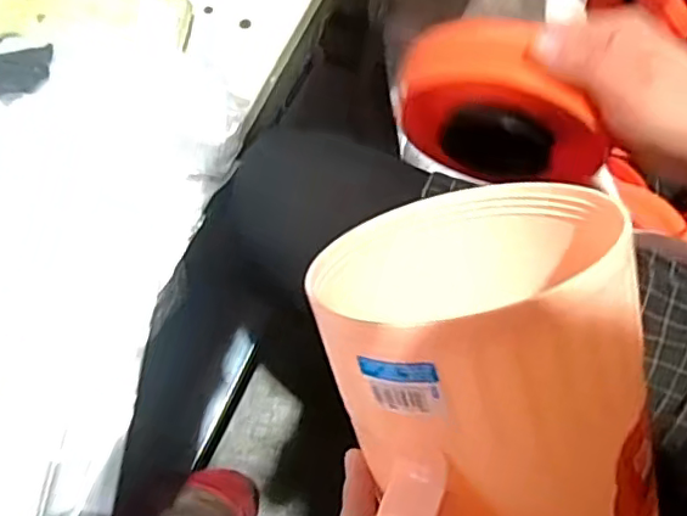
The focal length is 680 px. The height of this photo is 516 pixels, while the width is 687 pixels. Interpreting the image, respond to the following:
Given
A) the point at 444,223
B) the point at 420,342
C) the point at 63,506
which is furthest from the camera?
the point at 63,506

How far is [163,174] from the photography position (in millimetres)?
463

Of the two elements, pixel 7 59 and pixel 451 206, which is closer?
pixel 451 206

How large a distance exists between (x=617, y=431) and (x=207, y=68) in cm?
36.4

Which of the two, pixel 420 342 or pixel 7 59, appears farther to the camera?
pixel 7 59

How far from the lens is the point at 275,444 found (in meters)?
1.026

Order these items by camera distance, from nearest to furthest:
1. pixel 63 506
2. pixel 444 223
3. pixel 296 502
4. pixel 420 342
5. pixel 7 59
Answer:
pixel 420 342 → pixel 444 223 → pixel 63 506 → pixel 7 59 → pixel 296 502

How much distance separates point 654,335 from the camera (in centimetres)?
41.0

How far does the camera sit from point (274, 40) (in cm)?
50.9

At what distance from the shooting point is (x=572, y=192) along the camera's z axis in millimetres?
326

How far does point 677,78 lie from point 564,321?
0.193 m

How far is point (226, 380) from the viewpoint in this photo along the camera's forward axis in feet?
2.944

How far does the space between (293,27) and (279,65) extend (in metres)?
0.035

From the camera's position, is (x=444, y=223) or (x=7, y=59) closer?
(x=444, y=223)

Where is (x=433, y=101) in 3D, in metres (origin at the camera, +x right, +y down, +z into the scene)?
(0.055, -0.096, 0.422)

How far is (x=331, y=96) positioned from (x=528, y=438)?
880mm

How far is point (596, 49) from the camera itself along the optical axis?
36.1 centimetres

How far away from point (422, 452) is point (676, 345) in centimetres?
21.5

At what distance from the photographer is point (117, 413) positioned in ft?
1.368

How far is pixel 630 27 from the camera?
37.9 centimetres

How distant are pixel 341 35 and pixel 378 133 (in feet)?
0.544

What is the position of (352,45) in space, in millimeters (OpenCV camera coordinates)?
(13, -337, 1083)

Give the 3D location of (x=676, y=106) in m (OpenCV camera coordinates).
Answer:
(0.169, -0.077, 0.358)
